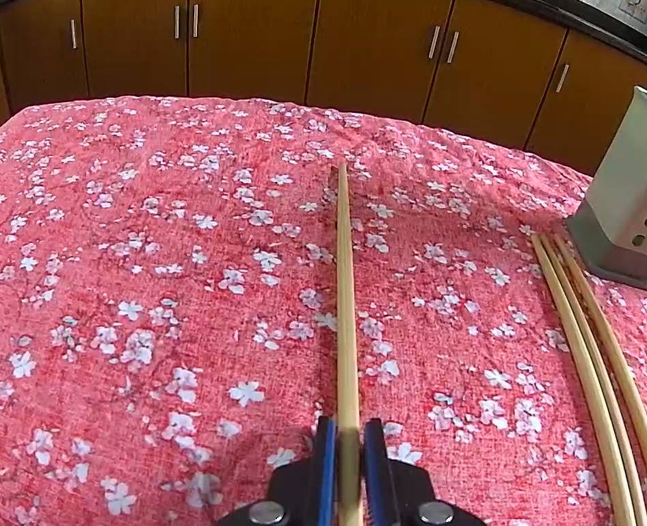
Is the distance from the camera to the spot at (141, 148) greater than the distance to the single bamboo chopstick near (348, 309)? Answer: Yes.
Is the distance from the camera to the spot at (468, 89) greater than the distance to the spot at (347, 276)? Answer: Yes.
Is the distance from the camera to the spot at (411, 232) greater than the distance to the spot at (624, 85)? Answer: No.
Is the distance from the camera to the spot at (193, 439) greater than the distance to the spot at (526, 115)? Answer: No.
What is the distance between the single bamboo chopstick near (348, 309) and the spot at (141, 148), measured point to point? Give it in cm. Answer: 17.9 cm.
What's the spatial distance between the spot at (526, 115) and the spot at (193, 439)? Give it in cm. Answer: 144.7 cm.
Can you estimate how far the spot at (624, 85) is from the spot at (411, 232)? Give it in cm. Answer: 146.0 cm.
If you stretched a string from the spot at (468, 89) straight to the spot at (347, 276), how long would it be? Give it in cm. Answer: 126.2 cm.
